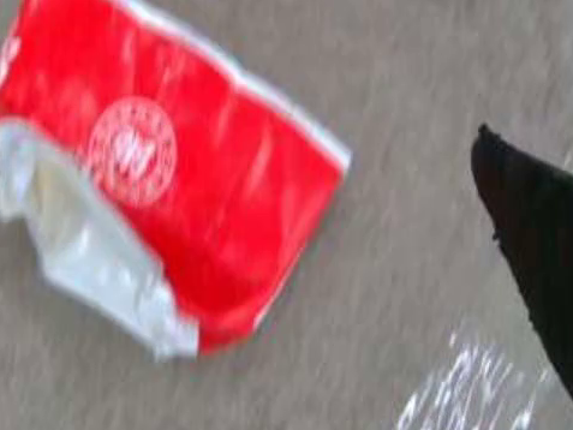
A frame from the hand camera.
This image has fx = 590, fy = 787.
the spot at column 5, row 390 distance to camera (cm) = 25
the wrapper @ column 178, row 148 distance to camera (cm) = 25
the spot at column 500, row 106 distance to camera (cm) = 28
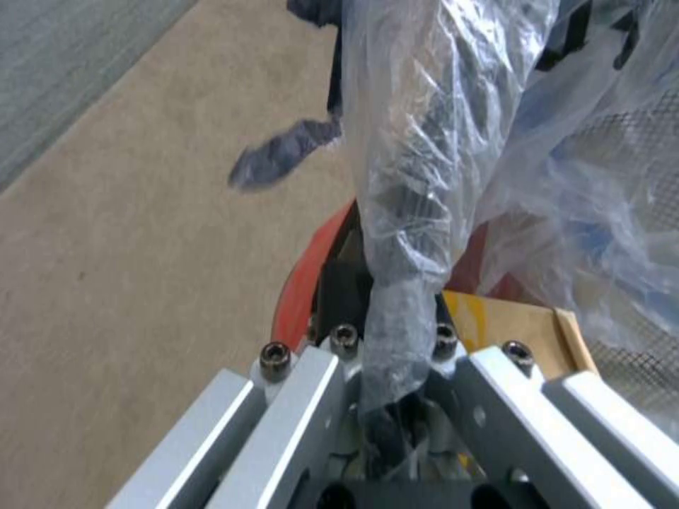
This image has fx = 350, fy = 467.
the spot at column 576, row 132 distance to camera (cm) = 16
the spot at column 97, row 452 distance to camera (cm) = 40
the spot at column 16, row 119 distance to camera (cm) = 59
